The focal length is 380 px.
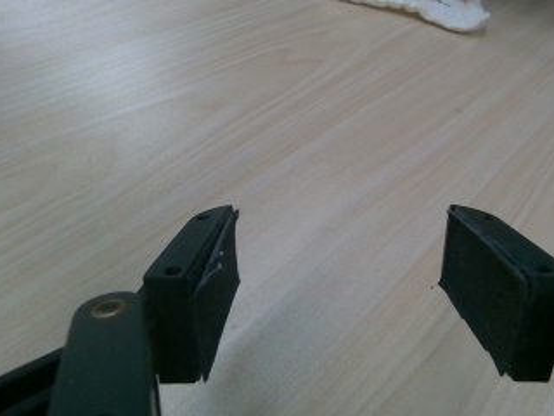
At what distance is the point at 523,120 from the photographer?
0.228 meters

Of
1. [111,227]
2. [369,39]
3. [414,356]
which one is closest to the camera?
[414,356]

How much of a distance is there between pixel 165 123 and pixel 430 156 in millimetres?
144

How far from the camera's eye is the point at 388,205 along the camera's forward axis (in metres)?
0.182

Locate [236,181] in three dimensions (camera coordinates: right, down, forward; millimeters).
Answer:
(-19, -13, 184)

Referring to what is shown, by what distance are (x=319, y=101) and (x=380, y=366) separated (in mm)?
149

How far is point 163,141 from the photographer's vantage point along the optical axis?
0.195 m

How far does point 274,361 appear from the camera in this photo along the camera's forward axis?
138 mm

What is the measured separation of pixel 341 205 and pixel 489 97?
14.2cm

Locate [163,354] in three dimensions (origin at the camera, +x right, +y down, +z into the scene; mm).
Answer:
(-21, 28, 73)

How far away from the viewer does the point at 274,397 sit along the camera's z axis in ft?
0.430

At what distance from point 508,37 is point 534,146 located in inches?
4.89

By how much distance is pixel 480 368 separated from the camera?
14.0 cm

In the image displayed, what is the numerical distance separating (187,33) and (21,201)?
5.79 inches

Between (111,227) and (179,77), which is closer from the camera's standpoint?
(111,227)

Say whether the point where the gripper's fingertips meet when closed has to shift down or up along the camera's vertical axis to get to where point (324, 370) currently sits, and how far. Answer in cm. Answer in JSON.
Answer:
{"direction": "down", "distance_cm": 5.2}

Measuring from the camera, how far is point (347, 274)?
0.160m

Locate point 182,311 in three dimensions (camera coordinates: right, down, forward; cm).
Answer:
(-1.7, 1.9, 7.0)

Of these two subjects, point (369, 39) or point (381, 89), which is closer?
point (381, 89)

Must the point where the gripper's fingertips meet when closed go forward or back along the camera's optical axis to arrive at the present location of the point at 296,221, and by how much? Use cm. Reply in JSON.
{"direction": "forward", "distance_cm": 6.1}

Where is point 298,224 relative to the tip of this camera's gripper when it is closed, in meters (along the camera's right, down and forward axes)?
(-0.008, 0.000, 0.060)

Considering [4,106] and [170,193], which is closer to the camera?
[170,193]

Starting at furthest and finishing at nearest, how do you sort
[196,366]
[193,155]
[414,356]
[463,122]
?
[463,122] > [193,155] > [414,356] > [196,366]

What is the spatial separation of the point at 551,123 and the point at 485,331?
215 millimetres

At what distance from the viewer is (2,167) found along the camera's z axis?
7.03 inches

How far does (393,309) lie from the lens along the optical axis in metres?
0.152

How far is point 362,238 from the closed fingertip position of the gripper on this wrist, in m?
0.062
